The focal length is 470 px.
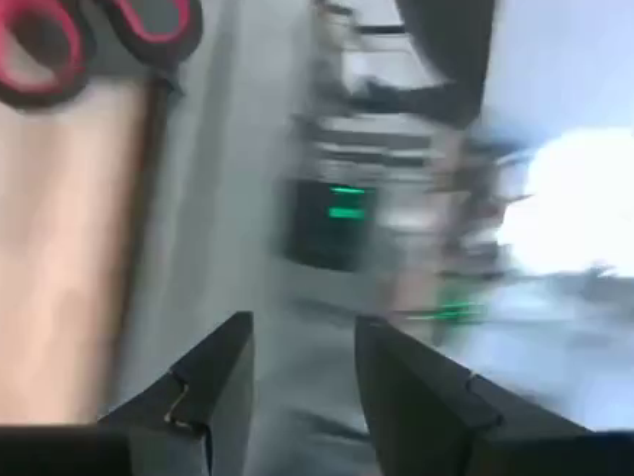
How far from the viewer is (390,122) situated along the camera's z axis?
11.384ft

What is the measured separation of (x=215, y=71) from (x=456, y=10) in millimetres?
1953

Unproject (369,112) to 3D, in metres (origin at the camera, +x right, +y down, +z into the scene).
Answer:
(0.362, -0.897, 3.471)

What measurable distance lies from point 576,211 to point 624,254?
0.381m

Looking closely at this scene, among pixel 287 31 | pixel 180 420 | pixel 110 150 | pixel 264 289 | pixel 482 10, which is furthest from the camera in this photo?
pixel 264 289

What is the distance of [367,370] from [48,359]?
0.307m

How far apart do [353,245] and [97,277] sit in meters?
2.636

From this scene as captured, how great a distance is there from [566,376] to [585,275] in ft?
2.166

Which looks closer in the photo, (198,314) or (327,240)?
(198,314)

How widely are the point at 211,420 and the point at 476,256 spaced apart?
305.2 centimetres

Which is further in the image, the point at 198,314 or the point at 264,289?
the point at 264,289

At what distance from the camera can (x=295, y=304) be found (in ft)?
9.875

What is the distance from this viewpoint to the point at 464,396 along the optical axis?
6.9 cm

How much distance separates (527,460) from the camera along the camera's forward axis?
0.051 meters

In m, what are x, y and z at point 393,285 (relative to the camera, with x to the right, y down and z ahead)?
(0.463, 0.293, 2.980)

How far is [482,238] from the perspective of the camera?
9.653 ft

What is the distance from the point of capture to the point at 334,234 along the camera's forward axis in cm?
295.8

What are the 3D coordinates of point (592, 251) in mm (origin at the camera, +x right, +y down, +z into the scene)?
(1622, 85, 2990)

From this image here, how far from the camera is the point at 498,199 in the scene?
9.698ft

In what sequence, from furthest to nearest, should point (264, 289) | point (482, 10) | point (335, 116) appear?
point (335, 116)
point (264, 289)
point (482, 10)

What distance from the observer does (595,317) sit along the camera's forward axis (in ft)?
10.231

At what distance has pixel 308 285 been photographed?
300.6 cm

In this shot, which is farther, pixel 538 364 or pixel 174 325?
pixel 538 364
